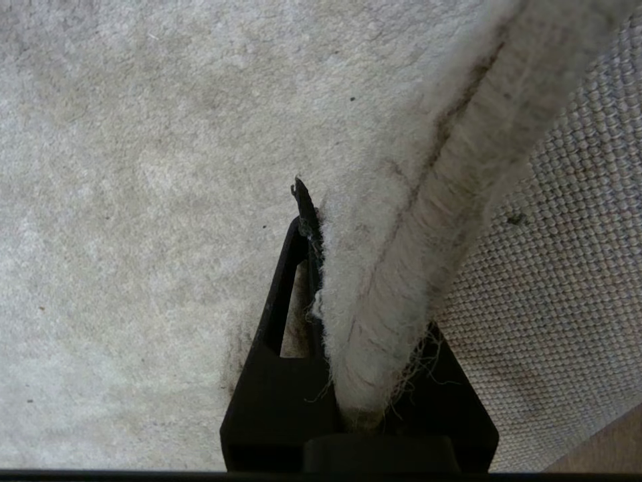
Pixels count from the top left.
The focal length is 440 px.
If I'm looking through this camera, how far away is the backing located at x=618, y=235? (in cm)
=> 12.0
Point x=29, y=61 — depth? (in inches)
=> 5.0
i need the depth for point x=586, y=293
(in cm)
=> 12.7
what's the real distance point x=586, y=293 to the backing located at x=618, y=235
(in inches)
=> 0.7
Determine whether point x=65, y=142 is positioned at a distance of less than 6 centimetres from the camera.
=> no
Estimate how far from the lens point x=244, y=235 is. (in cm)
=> 14.0
